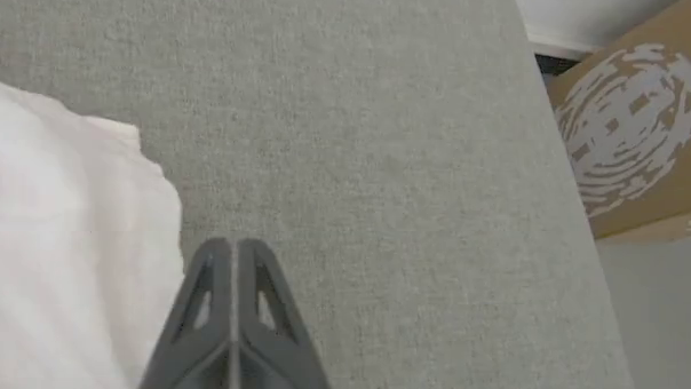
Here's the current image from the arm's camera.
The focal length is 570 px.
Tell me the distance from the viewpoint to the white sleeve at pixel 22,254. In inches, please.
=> 4.6 inches
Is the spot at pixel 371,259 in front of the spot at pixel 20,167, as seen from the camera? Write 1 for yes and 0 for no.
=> 0
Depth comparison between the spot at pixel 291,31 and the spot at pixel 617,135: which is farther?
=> the spot at pixel 617,135
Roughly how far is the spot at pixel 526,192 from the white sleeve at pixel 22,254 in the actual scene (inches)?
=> 9.1 inches
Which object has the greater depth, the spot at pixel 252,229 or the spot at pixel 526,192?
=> the spot at pixel 526,192
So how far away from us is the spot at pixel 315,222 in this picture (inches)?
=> 8.5 inches
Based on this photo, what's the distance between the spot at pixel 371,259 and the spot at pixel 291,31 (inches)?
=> 4.1 inches
